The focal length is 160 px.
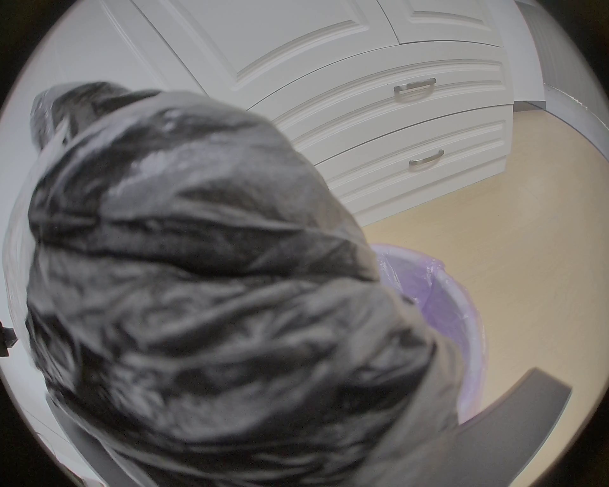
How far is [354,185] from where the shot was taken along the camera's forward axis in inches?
16.01

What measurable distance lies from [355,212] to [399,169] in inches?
6.83

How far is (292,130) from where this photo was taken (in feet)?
1.01

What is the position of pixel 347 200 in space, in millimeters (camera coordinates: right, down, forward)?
(120, -122, 444)

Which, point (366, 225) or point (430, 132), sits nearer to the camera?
point (430, 132)

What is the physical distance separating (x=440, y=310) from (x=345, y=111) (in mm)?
373

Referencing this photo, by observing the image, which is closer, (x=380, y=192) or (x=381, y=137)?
(x=381, y=137)

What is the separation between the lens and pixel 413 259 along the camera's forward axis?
15.3 centimetres

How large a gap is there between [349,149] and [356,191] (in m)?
0.12

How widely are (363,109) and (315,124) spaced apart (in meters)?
0.11

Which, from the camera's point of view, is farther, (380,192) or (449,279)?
(380,192)

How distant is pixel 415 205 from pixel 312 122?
40.1 centimetres

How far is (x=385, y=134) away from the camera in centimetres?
31.0

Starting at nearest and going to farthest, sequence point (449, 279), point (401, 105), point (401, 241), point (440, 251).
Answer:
point (449, 279) → point (401, 105) → point (440, 251) → point (401, 241)

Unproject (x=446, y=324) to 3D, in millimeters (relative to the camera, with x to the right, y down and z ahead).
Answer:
(128, 73, 111)

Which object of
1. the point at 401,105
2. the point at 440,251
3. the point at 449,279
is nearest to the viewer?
the point at 449,279

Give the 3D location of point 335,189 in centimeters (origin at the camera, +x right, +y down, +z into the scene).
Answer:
(8.0, -14.4, 41.7)

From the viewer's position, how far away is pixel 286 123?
11.67 inches

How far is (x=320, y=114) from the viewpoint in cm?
28.4

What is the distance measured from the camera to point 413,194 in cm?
43.2

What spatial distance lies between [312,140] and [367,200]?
225 millimetres

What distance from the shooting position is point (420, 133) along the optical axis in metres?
0.30

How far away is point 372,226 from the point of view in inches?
20.05
